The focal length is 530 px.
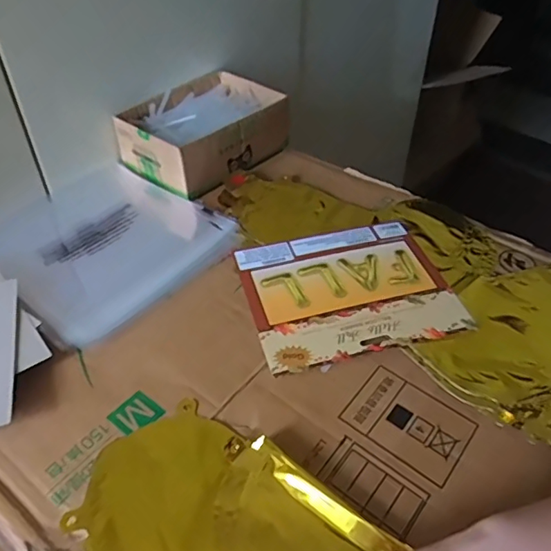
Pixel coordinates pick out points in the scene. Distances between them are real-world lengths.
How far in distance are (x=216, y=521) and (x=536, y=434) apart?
255 millimetres

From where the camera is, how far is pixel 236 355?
0.46m

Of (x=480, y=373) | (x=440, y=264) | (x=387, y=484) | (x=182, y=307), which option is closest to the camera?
(x=387, y=484)

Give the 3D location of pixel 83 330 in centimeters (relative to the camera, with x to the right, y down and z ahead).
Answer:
(-17.4, 5.0, 48.3)

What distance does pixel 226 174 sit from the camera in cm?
66.5

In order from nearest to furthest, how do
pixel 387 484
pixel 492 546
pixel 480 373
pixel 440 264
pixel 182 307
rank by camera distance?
pixel 492 546, pixel 387 484, pixel 480 373, pixel 182 307, pixel 440 264

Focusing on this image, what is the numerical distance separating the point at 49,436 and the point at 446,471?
300 mm

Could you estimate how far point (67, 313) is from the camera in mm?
496

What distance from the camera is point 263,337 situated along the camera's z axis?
1.569 ft

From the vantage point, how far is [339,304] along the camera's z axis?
1.654 feet

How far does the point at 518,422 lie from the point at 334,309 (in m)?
0.18

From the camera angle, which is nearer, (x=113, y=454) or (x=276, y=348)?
(x=113, y=454)

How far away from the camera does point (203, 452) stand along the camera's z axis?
0.40 meters

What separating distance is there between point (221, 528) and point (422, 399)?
188mm

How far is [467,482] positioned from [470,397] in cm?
7.4

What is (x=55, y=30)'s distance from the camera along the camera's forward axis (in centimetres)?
60.8

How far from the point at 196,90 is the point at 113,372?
1.418 feet

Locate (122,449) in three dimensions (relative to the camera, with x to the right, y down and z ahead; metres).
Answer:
(-0.115, 0.130, 0.400)

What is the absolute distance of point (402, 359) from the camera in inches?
18.12

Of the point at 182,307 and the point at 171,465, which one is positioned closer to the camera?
the point at 171,465

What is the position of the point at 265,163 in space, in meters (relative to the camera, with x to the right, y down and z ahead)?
(-0.014, -0.148, 0.703)

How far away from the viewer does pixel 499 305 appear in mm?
503

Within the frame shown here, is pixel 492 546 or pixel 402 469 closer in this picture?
pixel 492 546
